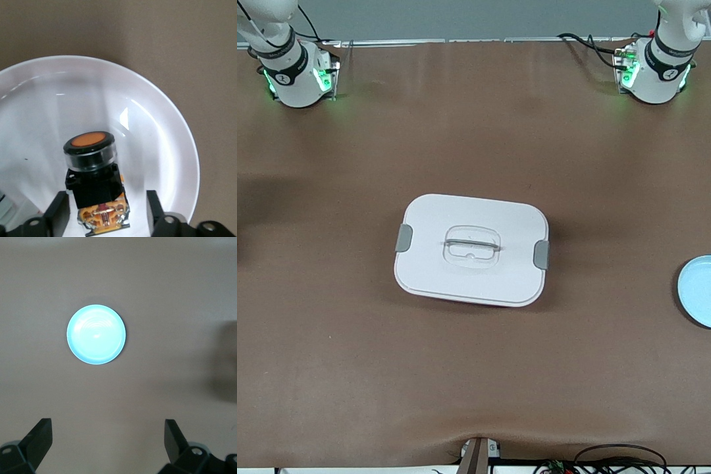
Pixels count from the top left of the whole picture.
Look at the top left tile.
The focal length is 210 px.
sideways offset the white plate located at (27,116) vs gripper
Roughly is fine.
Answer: Left: 2 in
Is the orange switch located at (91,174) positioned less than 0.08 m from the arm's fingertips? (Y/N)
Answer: Y
